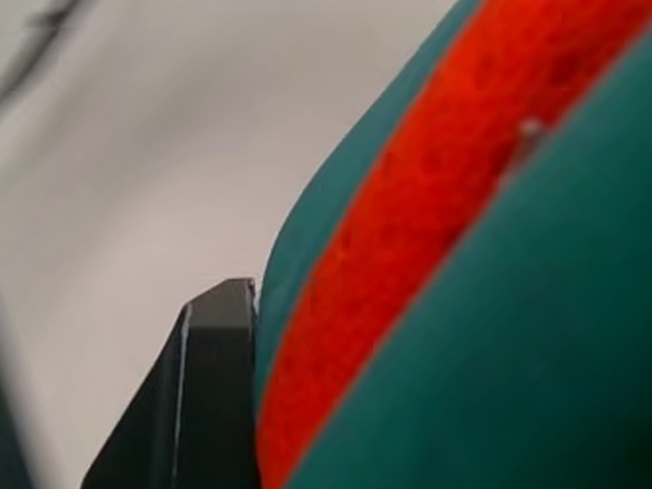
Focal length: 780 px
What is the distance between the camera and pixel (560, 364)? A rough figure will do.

about 5 centimetres

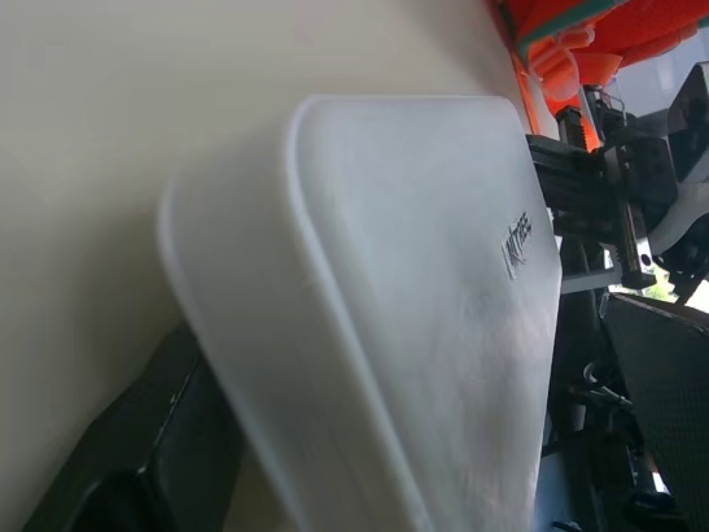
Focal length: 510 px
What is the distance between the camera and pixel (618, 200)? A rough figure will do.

about 23 centimetres

